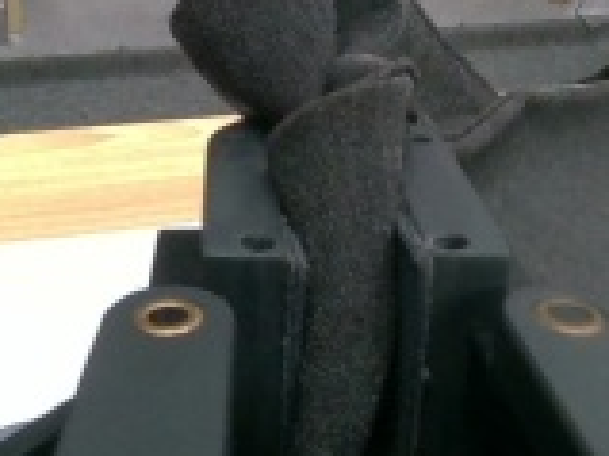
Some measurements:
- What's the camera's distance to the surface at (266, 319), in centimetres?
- 8.3 centimetres
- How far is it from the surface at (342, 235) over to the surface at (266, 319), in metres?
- 0.013 metres
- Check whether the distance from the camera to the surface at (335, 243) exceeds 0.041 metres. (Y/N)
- Y
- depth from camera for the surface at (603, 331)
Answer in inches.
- 2.9 inches
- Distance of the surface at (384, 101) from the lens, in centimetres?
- 9.4 centimetres
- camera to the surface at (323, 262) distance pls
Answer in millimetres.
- 89 millimetres
